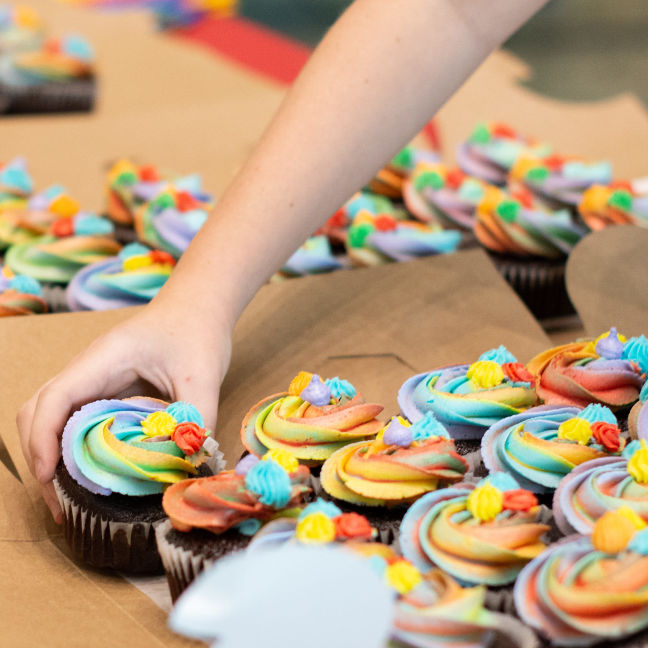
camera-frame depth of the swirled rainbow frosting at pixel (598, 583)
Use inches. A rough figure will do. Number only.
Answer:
21
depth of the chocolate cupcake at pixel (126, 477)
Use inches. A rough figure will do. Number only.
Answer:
25
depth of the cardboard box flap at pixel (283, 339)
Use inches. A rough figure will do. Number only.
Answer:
29
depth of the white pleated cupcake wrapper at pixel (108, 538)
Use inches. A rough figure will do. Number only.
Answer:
25
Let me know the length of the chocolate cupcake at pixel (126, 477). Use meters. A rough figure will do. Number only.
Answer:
0.07
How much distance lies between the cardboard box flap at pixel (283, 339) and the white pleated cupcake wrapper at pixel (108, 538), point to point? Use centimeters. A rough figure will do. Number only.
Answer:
15
